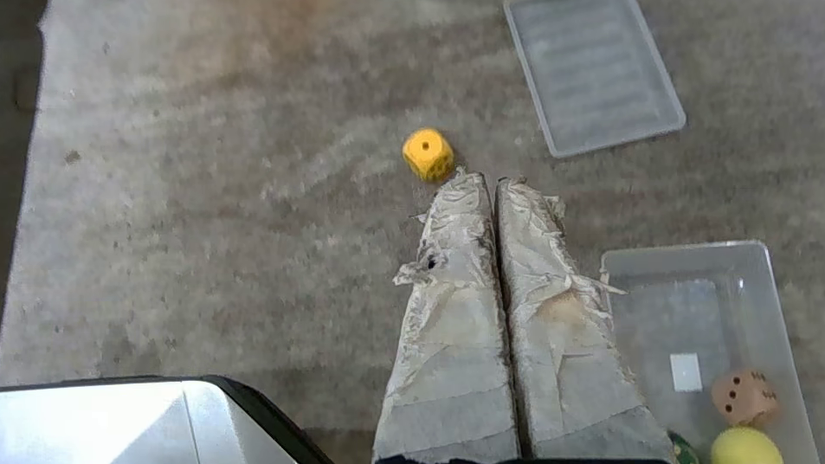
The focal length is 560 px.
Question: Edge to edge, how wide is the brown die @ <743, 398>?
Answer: 5.9 centimeters

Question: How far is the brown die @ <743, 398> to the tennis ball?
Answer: 6.1 centimeters

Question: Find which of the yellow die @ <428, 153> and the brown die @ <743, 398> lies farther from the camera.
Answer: the yellow die

